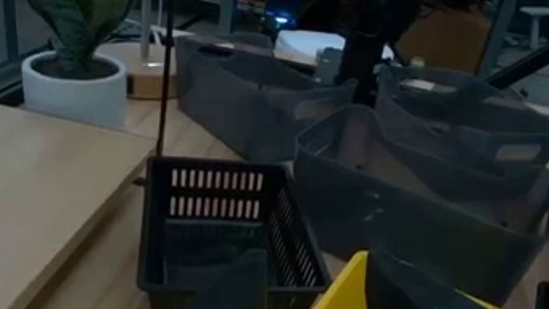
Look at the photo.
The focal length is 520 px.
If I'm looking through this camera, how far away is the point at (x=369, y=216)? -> 0.402 meters
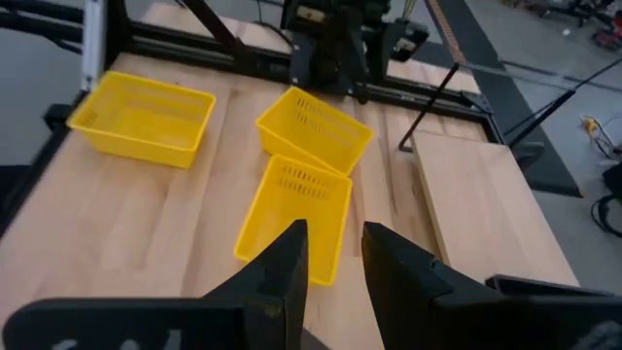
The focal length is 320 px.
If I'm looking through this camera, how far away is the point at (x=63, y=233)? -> 0.353 meters
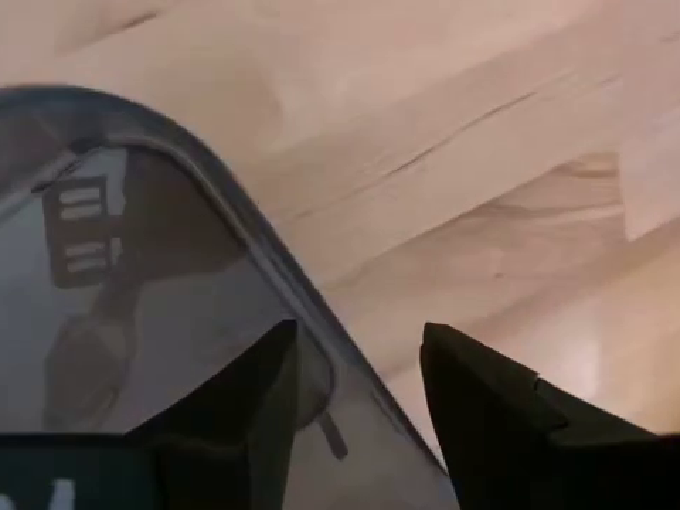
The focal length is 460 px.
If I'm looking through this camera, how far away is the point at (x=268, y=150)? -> 0.134 meters
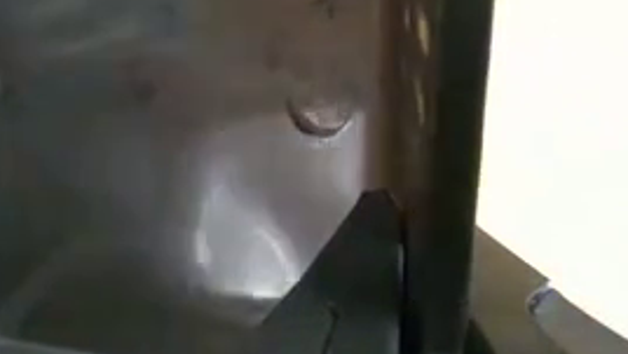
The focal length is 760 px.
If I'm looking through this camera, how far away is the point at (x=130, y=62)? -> 0.190 meters
